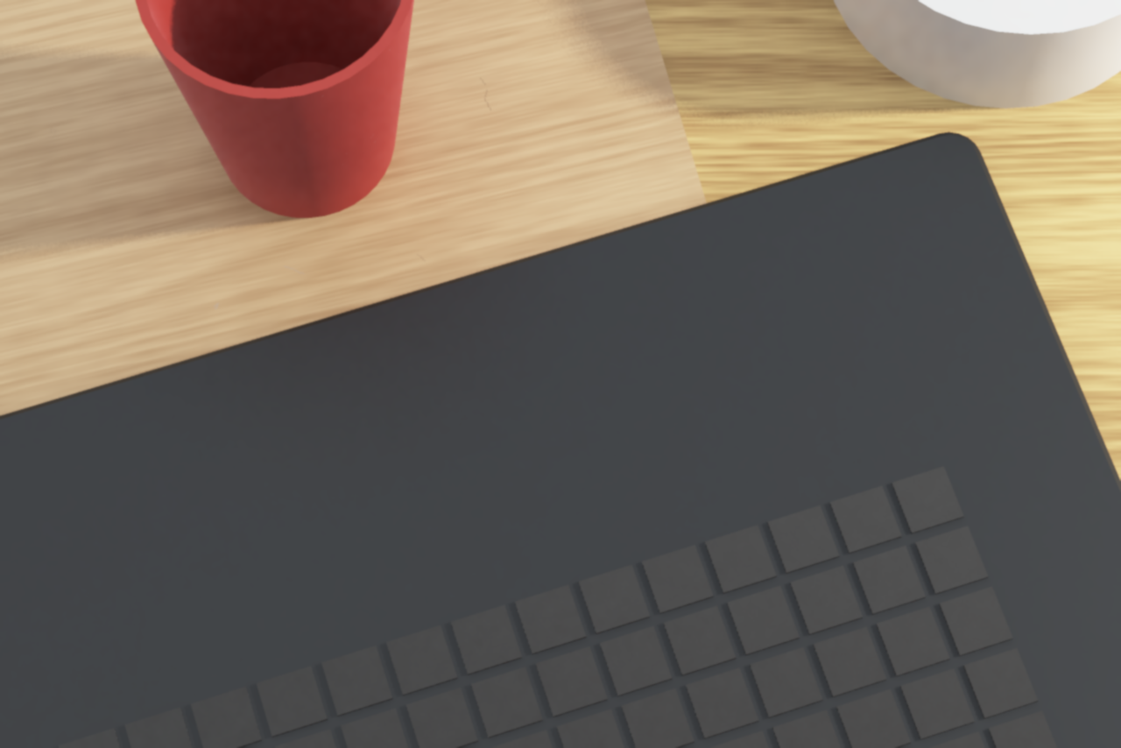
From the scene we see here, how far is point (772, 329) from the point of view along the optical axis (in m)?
0.81

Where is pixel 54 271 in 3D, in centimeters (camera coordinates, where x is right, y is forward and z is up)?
(-15.2, 82.7, 3.1)

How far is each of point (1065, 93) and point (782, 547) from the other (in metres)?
0.18

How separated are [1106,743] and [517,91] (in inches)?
10.49

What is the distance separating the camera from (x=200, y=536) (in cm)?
78.5

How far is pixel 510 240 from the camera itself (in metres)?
0.83

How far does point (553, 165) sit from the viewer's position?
840 millimetres

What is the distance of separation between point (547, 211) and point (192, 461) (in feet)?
0.44

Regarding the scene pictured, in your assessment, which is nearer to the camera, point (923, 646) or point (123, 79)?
point (923, 646)

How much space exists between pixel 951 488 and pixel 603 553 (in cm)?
10.2

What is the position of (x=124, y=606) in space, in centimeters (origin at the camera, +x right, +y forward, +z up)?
(-12.3, 77.7, -6.6)

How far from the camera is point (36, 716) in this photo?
0.77 m

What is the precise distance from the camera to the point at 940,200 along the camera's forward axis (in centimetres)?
82.3

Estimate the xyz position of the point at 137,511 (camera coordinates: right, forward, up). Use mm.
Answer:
(-121, 787, -40)

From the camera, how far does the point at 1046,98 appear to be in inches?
33.26

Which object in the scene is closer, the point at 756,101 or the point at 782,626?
the point at 782,626

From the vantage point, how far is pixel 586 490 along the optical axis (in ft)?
2.59

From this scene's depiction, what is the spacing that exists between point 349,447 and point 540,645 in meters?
0.08

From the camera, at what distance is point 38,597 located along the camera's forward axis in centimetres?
77.8

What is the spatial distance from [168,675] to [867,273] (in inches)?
9.27

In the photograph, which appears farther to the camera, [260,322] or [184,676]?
[260,322]
